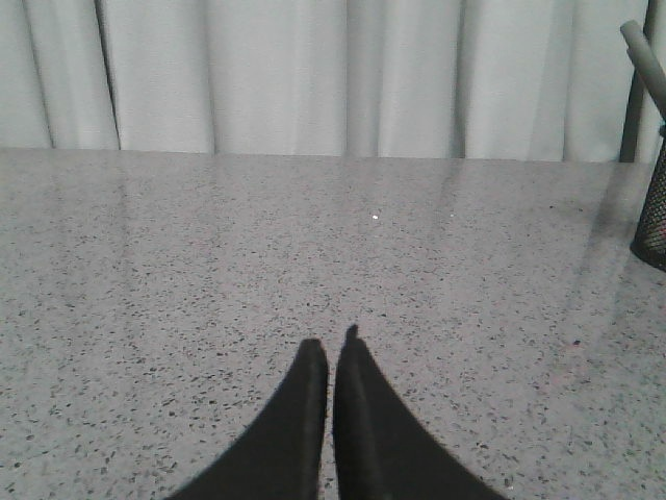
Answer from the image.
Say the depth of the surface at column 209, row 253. ~36.7 centimetres
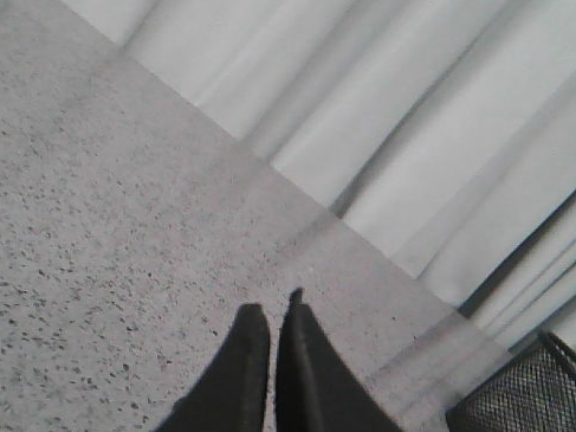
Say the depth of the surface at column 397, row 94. ~63.5 centimetres
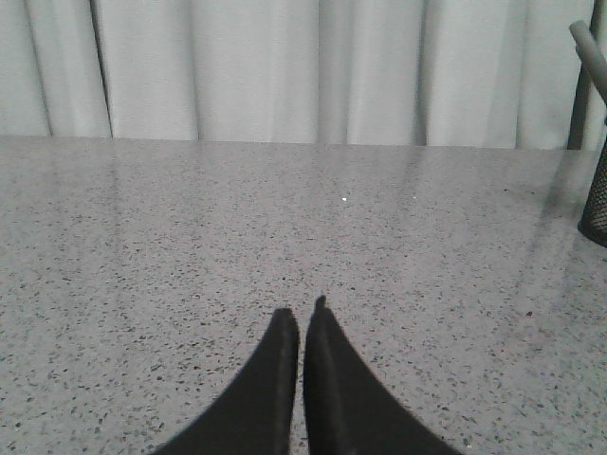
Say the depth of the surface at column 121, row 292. ~28.7 centimetres
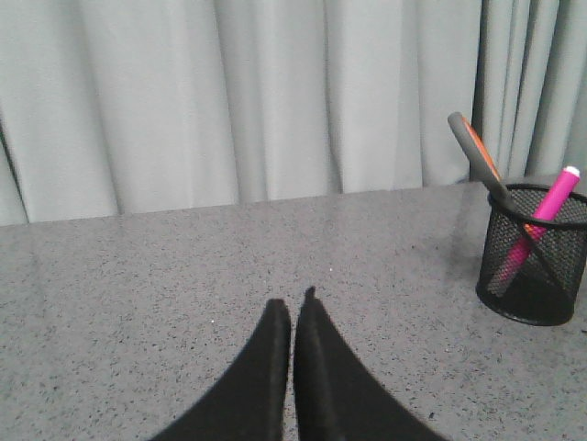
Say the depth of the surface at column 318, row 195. ~66.8 centimetres
